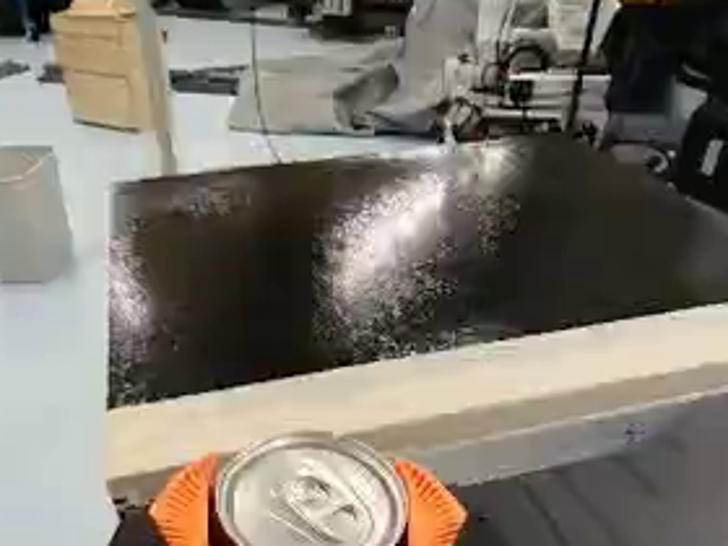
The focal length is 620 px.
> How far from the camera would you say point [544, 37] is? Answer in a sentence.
The depth of point [544, 37] is 252 centimeters.
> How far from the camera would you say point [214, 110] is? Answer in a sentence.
The depth of point [214, 110] is 394 centimeters.
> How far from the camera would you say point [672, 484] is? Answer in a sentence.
The depth of point [672, 484] is 53 centimeters.
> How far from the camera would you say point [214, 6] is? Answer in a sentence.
The depth of point [214, 6] is 735 centimeters.
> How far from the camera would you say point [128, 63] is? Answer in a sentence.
The depth of point [128, 63] is 330 centimeters.
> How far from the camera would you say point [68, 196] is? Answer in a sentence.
The depth of point [68, 196] is 275 centimeters.
